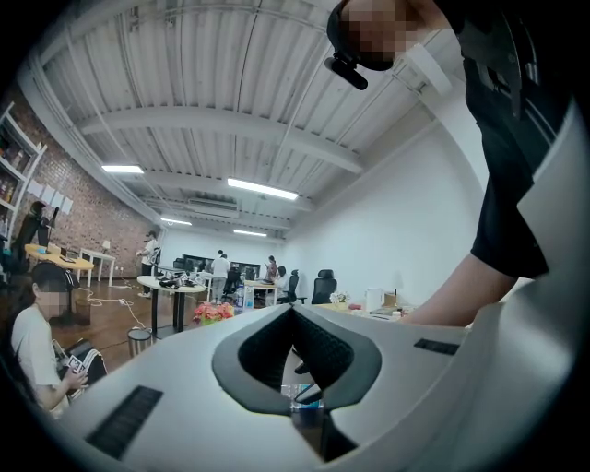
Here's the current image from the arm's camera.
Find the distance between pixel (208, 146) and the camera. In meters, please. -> 2.02m
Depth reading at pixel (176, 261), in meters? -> 4.37m
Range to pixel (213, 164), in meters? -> 2.49m
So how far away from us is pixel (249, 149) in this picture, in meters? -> 2.18m
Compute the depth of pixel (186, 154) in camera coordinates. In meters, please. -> 2.12m
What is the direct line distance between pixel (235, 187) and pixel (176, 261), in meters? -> 4.01m
